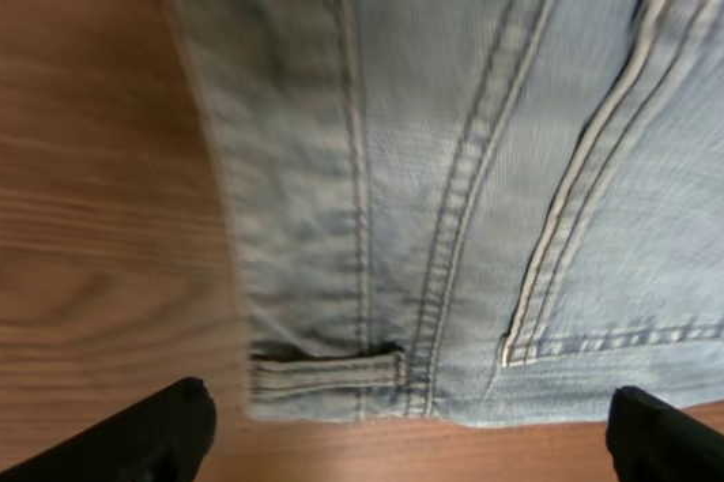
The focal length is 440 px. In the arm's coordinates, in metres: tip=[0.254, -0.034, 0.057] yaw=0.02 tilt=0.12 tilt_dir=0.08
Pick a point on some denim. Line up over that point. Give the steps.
Denim: at (532, 176)
Where the gripper would land: (386, 262)
Gap right in the picture ≈ 0.049 m
Gap up in the picture ≈ 0.030 m
Picture right, in the arm's axes = (cos(yaw), sin(yaw)) = (cos(0.02), sin(0.02)) = (1.000, 0.020)
Picture up, in the arm's axes = (-sin(yaw), cos(yaw)) = (-0.020, 1.000)
Move = gap right · picture right + gap up · picture up = 0.049 · (1.000, 0.020) + 0.030 · (-0.020, 1.000) = (0.048, 0.031) m
New position = tip + move = (0.254, -0.034) + (0.048, 0.031) = (0.302, -0.003) m
Distance to move = √(0.048² + 0.031²) = 0.057 m
Lined up to begin with (within 0.02 m)? 0.057 ≥ 0.02, so no
